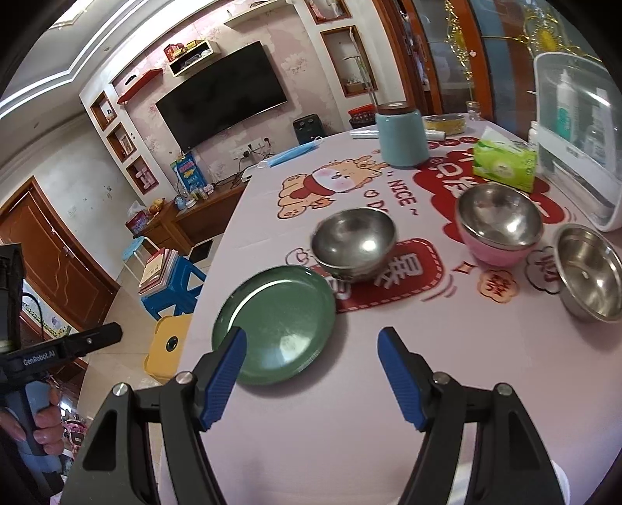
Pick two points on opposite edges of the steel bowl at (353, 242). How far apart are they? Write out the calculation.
Physical size ≈ 10.5 cm
Edges: (312, 251), (396, 238)
Apparent size = √((396 − 312)² + (251 − 238)²) = 85 px
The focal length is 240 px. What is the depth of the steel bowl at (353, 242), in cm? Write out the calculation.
Distance = focal length × physical size ÷ apparent size = 240 × 10.5 ÷ 85 = 29.6 cm
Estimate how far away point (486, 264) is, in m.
0.249
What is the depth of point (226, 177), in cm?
213.7
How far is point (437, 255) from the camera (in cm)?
28.9
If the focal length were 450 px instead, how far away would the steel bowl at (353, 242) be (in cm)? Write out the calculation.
Distance = focal length × physical size ÷ apparent size = 450 × 10.5 ÷ 85 = 55.6 cm
